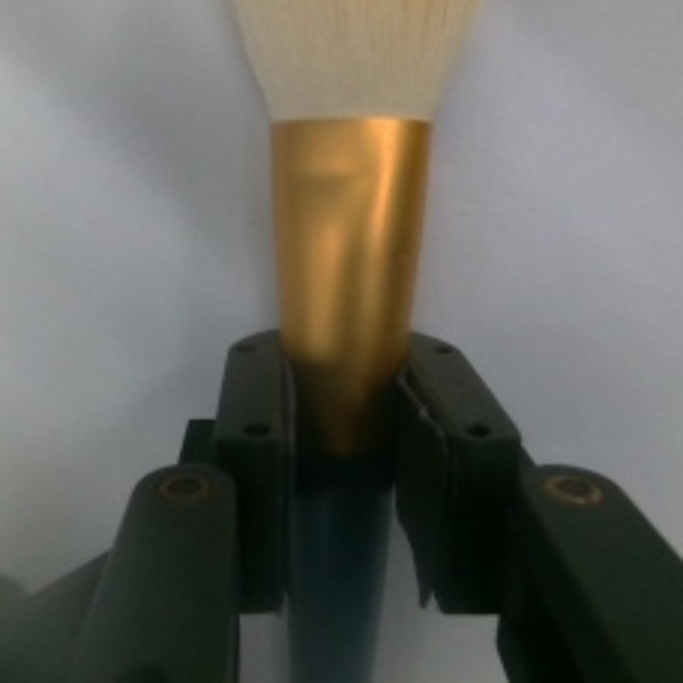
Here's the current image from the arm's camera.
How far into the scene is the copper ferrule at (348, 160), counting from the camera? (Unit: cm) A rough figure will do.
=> I'd estimate 7 cm.
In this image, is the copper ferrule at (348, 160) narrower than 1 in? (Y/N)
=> Y
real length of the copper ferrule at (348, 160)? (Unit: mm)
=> Looks like 39 mm.
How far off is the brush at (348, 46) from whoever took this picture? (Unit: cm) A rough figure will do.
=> Roughly 7 cm.
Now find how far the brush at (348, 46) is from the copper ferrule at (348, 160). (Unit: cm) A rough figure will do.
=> I get 1 cm.
